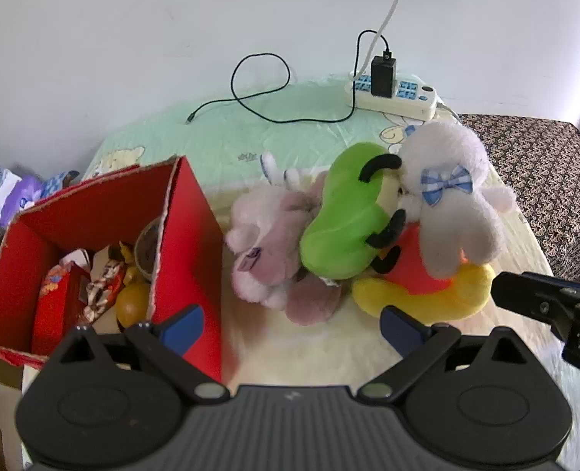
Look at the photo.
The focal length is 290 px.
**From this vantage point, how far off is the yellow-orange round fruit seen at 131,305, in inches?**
9.6 in

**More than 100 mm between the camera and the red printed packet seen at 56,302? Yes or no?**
Yes

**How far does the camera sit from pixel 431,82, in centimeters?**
55.7 cm

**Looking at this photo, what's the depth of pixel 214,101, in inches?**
20.9 in

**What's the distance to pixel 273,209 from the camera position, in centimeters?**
25.9 cm

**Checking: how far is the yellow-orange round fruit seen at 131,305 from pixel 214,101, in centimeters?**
44.9 cm

